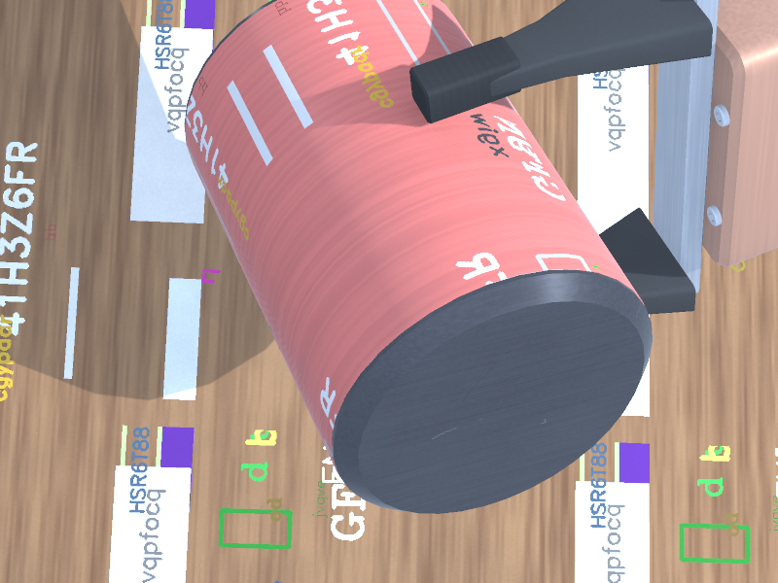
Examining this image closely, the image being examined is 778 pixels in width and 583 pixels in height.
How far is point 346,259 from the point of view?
14.20 inches

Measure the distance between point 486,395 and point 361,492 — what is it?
3.6 cm

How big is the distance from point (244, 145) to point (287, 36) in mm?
27

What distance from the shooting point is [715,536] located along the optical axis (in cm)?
75.0

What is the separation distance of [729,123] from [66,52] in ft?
1.462

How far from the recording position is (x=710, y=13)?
377 millimetres

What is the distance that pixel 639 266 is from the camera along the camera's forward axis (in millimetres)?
442

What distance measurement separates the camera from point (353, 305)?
355 mm

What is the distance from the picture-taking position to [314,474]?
29.36 inches

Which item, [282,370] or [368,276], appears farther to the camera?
[282,370]

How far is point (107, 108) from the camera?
77.2cm

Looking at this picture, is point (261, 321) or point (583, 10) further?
point (261, 321)

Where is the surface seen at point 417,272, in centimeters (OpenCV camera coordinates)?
(0.6, -0.4, 35.0)

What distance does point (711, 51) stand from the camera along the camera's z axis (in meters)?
0.374

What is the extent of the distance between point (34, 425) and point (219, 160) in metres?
0.368

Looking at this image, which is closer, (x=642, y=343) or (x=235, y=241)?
(x=642, y=343)

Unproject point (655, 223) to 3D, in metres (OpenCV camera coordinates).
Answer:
(0.068, -0.017, 0.447)
